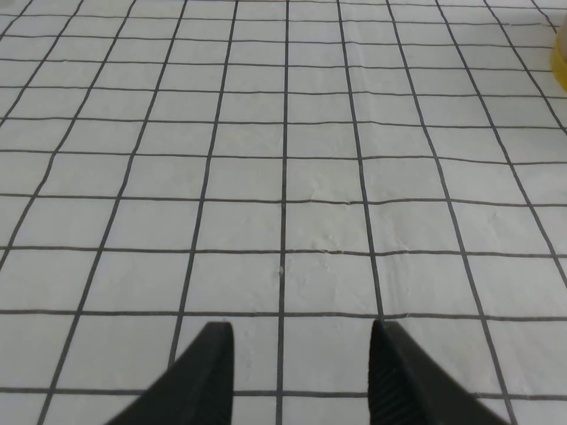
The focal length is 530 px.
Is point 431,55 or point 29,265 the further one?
point 431,55

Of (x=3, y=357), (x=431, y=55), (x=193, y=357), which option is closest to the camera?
(x=193, y=357)

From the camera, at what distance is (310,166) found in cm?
35.7

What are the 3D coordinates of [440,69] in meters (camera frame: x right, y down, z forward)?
(0.132, -0.121, 0.454)

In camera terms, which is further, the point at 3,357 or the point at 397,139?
the point at 397,139

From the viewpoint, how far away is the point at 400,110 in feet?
1.34

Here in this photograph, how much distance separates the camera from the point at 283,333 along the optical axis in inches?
10.34

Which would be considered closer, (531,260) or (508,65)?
(531,260)

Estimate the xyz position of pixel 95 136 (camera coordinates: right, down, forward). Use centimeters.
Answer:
(-13.1, -5.3, 37.3)

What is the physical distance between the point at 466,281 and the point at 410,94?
0.19 meters

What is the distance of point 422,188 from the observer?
1.121ft

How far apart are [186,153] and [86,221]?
8.4 cm

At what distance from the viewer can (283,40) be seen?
49.0 centimetres

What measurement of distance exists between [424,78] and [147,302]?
0.30 m

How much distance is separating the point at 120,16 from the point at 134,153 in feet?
0.74

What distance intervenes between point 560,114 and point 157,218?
12.08 inches

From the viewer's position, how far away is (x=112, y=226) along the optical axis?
0.31 m

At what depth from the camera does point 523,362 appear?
25.1cm

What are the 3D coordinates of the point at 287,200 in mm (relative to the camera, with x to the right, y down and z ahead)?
(2, -8, 331)

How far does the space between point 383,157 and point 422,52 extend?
0.16m

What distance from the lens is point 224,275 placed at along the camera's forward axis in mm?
285

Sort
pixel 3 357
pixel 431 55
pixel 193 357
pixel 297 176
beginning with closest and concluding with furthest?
1. pixel 193 357
2. pixel 3 357
3. pixel 297 176
4. pixel 431 55

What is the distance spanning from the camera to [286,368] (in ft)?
0.82
